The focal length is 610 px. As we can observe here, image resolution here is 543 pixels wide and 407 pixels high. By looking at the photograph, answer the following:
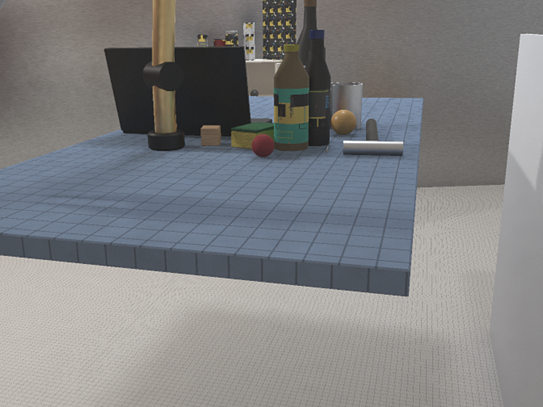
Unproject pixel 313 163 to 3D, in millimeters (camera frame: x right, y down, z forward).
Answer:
(75, -72, 1101)

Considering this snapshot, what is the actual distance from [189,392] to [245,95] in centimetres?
101.5

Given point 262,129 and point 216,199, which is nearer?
point 216,199

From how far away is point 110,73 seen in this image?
136.7 cm

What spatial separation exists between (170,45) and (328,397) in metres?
1.188

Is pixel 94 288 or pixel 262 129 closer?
pixel 262 129

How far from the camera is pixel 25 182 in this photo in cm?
97.3

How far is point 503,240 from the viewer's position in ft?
6.730

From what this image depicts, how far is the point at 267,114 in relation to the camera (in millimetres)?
1747

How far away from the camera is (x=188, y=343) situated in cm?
217.6

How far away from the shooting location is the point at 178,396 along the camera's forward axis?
1858mm

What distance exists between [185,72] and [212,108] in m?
0.100

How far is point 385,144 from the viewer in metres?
1.152

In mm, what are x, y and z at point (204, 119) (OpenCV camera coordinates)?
(-154, -192, 1378)

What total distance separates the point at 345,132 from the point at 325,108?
0.140m

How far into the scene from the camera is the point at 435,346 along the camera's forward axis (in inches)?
85.43

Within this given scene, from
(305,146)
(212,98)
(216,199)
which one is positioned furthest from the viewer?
(212,98)
